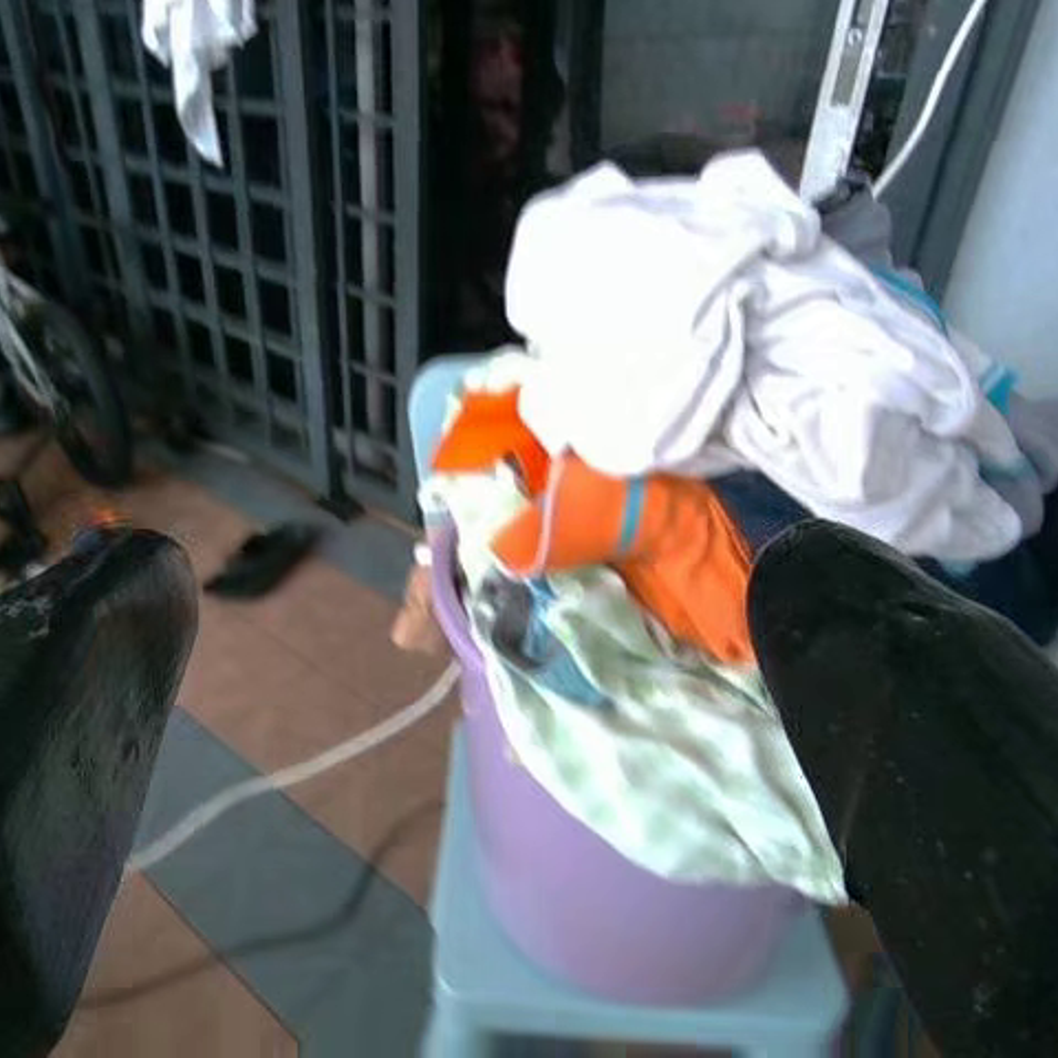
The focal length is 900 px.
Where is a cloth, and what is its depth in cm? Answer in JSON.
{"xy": [710, 340], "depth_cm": 37.7}
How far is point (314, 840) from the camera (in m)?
1.06
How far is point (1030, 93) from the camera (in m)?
0.85
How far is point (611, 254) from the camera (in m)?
0.41
